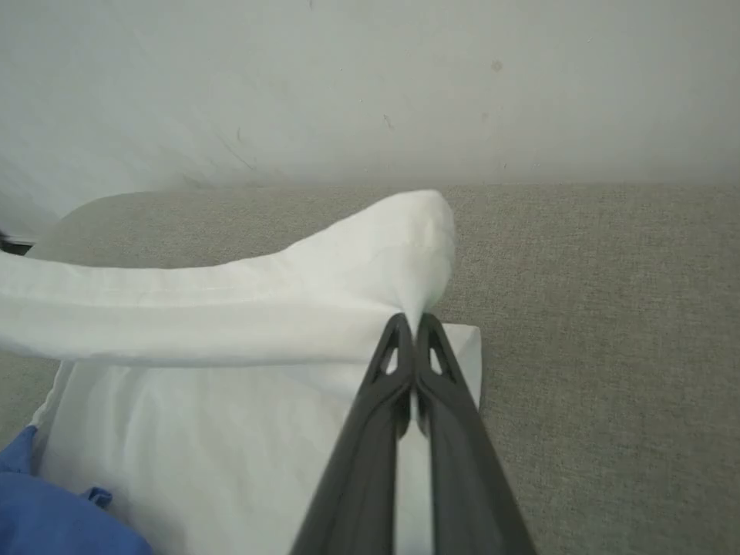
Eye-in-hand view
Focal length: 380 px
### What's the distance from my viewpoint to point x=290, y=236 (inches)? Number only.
13.4

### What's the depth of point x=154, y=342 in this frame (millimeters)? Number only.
177

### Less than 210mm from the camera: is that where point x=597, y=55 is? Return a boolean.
false

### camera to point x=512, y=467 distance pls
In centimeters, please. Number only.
16.9

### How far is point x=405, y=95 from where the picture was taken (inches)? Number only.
14.6

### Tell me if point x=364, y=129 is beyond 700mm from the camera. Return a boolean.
false

